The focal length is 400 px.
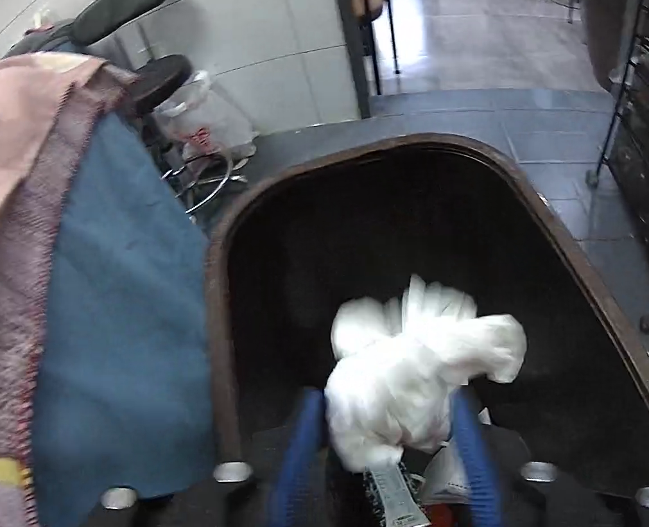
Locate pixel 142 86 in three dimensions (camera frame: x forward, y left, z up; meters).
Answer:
(0.839, 0.463, 0.441)

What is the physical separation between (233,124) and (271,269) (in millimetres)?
1019

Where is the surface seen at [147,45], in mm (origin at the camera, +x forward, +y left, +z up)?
(991, 564, 668)

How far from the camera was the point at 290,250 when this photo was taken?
309 mm

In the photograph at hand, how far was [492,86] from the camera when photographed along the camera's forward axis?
150.6 cm

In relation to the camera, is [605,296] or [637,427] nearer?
[637,427]

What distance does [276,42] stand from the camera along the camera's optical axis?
41.82 inches

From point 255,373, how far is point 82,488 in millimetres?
125

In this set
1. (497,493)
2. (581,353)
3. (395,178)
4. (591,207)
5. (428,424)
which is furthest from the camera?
(591,207)

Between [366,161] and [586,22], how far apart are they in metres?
1.813

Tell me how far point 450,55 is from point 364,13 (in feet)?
2.493

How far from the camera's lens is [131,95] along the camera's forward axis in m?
0.377

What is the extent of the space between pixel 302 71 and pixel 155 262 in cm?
101.1

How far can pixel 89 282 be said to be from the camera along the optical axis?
0.693ft

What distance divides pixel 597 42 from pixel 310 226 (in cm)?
180.4

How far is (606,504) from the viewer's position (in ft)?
0.181

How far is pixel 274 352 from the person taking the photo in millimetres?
288

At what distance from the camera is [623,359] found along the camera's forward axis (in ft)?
0.486

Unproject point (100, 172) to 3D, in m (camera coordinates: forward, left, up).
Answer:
(0.280, 0.185, 0.077)

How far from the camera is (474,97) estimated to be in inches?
48.52

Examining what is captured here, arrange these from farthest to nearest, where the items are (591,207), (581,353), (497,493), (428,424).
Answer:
(591,207) → (581,353) → (428,424) → (497,493)

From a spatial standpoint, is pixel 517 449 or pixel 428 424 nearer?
pixel 517 449

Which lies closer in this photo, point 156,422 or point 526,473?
point 526,473
